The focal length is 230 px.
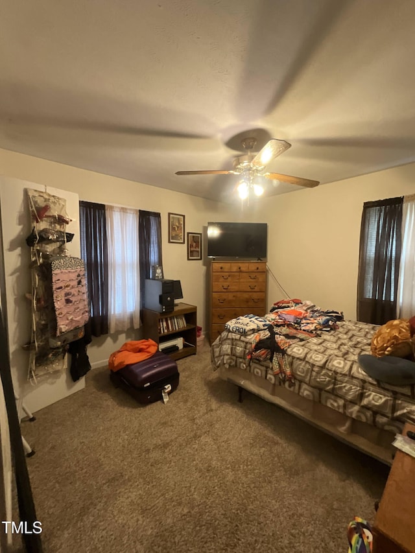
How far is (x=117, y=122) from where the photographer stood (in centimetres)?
180

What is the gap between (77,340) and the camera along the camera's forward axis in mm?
2371

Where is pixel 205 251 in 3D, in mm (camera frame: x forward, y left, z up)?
(4184, 30, 456)

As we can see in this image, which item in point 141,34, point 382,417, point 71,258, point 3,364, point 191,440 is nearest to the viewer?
point 3,364

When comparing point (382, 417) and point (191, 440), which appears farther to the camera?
point (191, 440)

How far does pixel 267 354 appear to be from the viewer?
1963 mm

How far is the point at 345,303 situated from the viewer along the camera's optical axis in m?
3.27

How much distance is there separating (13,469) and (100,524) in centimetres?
57

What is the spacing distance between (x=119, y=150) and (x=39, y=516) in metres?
2.80

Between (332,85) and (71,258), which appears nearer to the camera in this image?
(332,85)

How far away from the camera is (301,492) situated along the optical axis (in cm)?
141

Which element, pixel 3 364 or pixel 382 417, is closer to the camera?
pixel 3 364

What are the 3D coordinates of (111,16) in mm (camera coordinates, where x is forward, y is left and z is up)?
(1022, 433, 1176)

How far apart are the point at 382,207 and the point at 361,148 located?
0.96 m

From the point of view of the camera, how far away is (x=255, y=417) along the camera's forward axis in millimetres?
2074

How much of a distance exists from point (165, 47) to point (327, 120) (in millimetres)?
1306

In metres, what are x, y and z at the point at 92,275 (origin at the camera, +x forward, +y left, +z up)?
(2.83, 1.44, 0.01)

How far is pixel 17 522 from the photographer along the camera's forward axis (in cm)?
128

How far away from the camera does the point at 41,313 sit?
2092mm

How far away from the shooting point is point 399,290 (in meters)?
2.70

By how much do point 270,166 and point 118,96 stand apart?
180cm

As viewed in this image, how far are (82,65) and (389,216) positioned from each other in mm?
3291

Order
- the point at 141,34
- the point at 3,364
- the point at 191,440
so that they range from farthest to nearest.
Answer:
the point at 191,440, the point at 141,34, the point at 3,364
